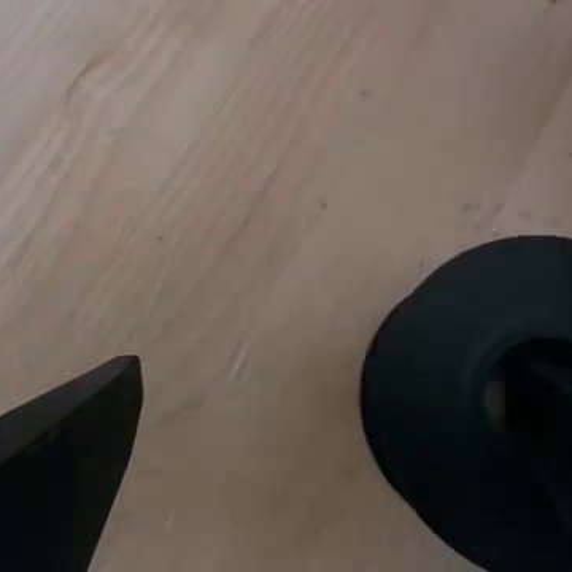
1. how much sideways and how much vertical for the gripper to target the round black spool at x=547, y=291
right: 48 millimetres / up: 17 millimetres
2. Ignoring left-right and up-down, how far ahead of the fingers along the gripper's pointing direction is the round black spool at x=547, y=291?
9 millimetres
